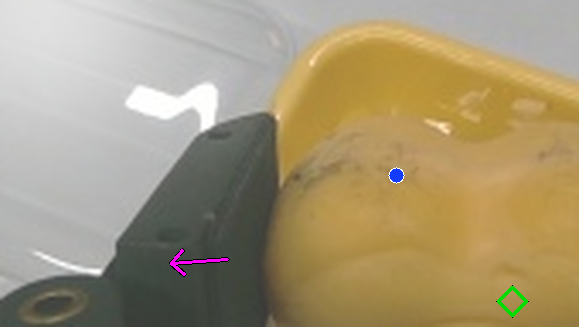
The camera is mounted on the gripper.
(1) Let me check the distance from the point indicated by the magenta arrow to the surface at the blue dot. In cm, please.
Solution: 2.7 cm
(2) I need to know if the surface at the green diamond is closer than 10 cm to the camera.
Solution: Yes
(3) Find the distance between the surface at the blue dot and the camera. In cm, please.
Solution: 8.4 cm
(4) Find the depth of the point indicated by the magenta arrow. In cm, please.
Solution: 7.3 cm
